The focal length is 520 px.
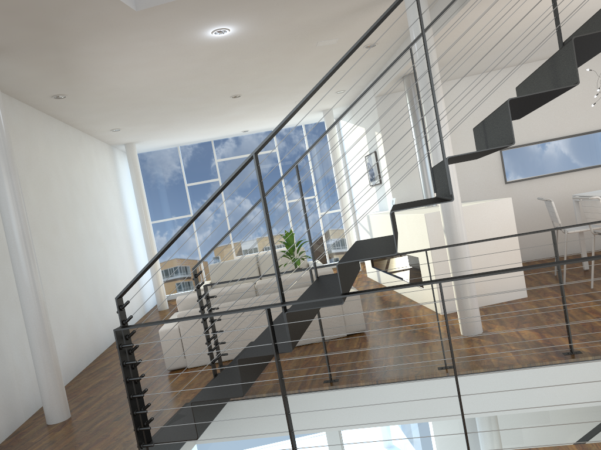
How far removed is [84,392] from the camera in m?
3.95

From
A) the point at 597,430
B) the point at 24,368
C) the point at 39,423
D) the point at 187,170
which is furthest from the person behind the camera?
the point at 187,170

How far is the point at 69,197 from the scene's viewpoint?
17.0 feet

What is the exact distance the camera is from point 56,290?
4.43m

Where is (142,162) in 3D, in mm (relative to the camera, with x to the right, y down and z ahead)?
(-2521, -1218, 8323)

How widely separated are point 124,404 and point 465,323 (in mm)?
2369

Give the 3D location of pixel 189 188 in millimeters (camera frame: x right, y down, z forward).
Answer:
(-1789, -804, 8415)

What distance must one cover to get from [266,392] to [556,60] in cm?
235

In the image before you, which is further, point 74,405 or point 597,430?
point 74,405

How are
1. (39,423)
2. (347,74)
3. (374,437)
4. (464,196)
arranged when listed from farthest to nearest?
(464,196)
(347,74)
(374,437)
(39,423)

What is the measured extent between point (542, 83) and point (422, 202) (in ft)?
2.39

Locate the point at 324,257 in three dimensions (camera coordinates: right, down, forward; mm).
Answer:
(406, 316, 8665)

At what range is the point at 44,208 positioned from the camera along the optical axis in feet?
14.8

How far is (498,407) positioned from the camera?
292 centimetres

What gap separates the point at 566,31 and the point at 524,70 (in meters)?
1.14

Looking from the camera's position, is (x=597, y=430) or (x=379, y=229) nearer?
(x=597, y=430)

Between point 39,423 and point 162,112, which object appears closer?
point 39,423

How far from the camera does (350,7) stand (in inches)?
145

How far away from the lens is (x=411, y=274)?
4.94 m

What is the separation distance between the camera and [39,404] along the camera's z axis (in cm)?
374

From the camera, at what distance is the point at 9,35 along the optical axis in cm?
310

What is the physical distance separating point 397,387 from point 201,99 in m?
3.79

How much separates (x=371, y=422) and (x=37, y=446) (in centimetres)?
194
